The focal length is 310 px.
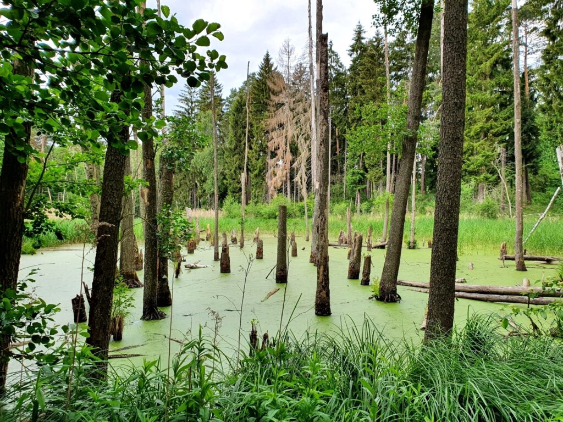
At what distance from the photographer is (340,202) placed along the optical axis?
24.8 meters

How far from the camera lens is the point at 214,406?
5.96 feet

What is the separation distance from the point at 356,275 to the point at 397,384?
18.3 ft

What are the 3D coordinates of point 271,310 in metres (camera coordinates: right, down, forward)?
(-0.16, 1.64, 5.12)

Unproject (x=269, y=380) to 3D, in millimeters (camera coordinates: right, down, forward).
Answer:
(-89, 1227, 2246)

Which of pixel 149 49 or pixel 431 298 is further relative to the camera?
pixel 431 298

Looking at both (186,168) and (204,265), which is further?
(204,265)

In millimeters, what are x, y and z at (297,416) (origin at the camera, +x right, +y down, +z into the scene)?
(91, 1158, 1752)

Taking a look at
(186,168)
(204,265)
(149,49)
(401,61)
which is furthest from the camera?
(401,61)

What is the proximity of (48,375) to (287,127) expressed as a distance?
785 inches

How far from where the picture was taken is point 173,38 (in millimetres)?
1062

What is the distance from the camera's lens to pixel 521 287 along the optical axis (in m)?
5.57

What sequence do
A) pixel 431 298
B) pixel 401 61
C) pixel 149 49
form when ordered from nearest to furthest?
pixel 149 49 < pixel 431 298 < pixel 401 61

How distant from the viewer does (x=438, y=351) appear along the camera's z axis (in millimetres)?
2480

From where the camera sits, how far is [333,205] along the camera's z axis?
928 inches

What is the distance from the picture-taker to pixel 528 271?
7.28 m

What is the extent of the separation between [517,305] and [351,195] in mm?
17943

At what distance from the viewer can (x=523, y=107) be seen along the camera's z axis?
19.1 m

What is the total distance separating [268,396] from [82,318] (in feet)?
13.1

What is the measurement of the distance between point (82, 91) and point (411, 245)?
11.6 meters

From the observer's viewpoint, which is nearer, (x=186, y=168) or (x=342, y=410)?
(x=342, y=410)

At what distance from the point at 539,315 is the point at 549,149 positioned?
1932 centimetres

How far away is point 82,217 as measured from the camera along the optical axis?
296cm
